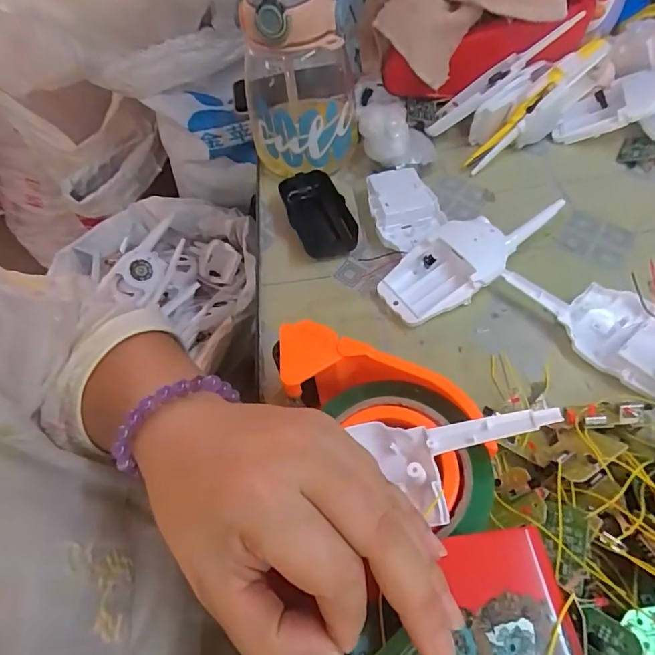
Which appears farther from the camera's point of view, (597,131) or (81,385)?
(597,131)

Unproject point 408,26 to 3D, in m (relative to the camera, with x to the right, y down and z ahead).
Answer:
(0.080, -0.299, 0.448)

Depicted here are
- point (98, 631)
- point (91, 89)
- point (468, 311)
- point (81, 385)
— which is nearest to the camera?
point (98, 631)

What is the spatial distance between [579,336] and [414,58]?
0.328m

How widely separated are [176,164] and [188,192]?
0.176ft

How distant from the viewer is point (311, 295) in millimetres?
392

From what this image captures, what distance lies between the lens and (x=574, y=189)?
441mm

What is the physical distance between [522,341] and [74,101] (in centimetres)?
90.7

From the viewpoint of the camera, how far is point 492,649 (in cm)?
16.2

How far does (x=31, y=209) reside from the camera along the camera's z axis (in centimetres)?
138.3

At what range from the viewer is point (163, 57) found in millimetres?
636

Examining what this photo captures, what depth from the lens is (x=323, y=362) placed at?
265 mm

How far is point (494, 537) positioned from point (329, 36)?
1.325 feet

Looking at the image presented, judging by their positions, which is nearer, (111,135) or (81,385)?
(81,385)

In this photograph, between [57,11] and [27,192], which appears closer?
[57,11]

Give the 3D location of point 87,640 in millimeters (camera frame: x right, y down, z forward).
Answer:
(-119, 156, 224)

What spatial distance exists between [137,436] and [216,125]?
1.903 ft

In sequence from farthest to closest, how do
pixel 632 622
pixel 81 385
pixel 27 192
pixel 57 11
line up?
pixel 27 192, pixel 57 11, pixel 81 385, pixel 632 622

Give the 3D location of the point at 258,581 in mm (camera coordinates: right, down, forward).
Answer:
(-25, 93, 165)

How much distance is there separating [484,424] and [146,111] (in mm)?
986

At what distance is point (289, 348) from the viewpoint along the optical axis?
0.274 m

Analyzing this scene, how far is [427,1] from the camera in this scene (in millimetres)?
430

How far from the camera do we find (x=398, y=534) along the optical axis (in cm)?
14.5
